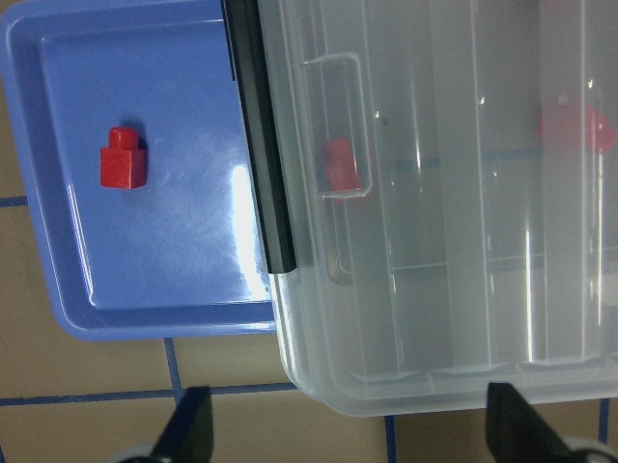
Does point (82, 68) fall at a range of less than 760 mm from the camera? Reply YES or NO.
YES
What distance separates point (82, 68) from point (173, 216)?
166 mm
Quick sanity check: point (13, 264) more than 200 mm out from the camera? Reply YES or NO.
YES
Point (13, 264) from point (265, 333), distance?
286 mm
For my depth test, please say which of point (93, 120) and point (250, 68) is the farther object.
point (93, 120)
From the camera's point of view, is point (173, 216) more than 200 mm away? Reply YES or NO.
YES
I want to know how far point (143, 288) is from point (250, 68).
310 mm
